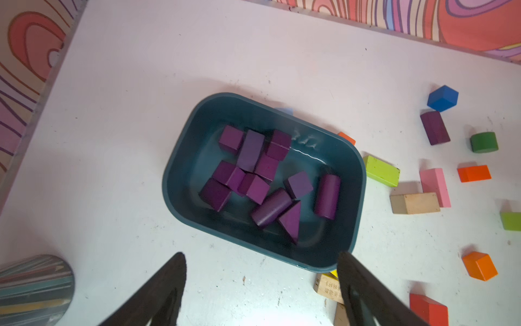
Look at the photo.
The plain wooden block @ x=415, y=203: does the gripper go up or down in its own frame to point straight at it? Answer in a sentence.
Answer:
In gripper coordinates, pointing straight at the plain wooden block @ x=415, y=203 requires the gripper to move down.
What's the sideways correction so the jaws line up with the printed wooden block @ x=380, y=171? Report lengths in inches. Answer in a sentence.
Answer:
Lining my fingers up with the printed wooden block @ x=380, y=171 takes a sideways move of 7.8 inches to the right.
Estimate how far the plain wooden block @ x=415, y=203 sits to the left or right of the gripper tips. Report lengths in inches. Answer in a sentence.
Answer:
The lateral shift required before the jaws line up with the plain wooden block @ x=415, y=203 is 9.4 inches to the right.
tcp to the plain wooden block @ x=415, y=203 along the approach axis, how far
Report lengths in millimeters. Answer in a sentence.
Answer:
Along the gripper's pointing direction, the plain wooden block @ x=415, y=203 lies ahead of the fingertips by 162 millimeters.
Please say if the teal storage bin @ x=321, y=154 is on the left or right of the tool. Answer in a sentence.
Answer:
For alignment with the teal storage bin @ x=321, y=154, the direction of travel is right.
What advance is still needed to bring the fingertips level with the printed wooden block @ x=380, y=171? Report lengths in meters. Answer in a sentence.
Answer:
Along the gripper's pointing direction, the printed wooden block @ x=380, y=171 lies ahead of the fingertips by 0.200 meters.
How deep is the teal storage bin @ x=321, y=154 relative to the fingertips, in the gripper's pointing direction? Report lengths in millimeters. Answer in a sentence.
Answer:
The approach-axis offset between the TCP and the teal storage bin @ x=321, y=154 is 205 millimeters.
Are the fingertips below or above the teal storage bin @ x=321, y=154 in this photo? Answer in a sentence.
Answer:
The fingertips appear below the teal storage bin @ x=321, y=154 in the photo.
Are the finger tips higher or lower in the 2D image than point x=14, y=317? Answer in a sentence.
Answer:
In the 2D image, the finger tips appear higher than point x=14, y=317.
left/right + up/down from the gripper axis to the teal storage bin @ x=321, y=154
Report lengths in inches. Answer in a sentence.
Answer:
Aligning the claw with the teal storage bin @ x=321, y=154 in the tool frame takes 3.8 inches to the right and 1.5 inches down.
